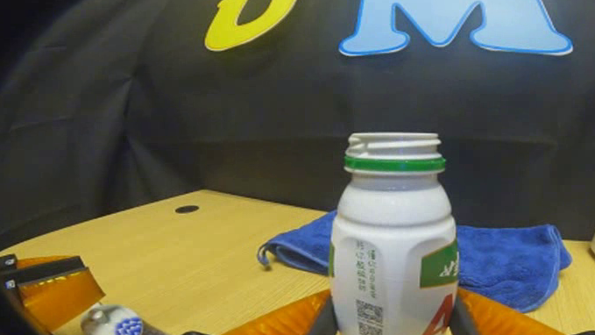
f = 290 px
**How far is it from the point at <298, 323> over to the point at <428, 287>, in inches? Roughly is fine.**
~2 in

**Let me know how far beyond the point at <428, 287> the point at <506, 274> sits along the viewing direction. (Unit: inches) Roughly is fine.**
I'd say 4 in.

**The point at <437, 286> from the point at <506, 297>, distance, in inches? Roughly is fine.**
6 in or so.

**Please tell me whether the point at <282, 317> or the point at <506, 297> is farther from the camera.**
The point at <506, 297>, by depth.

**I want to know how far the point at <298, 323> is from the camera. (Unit: inches) Roughly is fine.**
Approximately 4 in.

